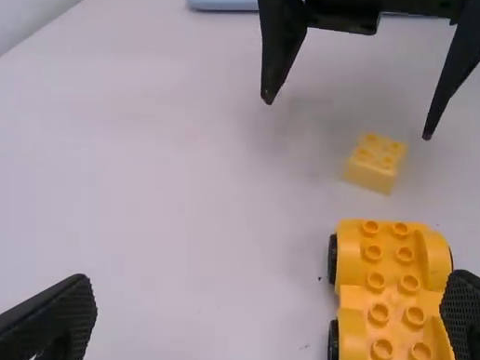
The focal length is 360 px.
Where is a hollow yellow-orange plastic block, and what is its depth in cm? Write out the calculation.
Position in the image: (372, 166)
Endpoints: (365, 187), (383, 136)
Apparent span = √((383 - 365)² + (187 - 136)²) = 54 px
Actual span ≈ 3.8 cm
Distance = focal length × actual span / apparent span = 360 × 3.8 / 54 = 25.3 cm
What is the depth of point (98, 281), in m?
0.211
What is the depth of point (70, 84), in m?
0.377
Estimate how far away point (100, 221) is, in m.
0.243
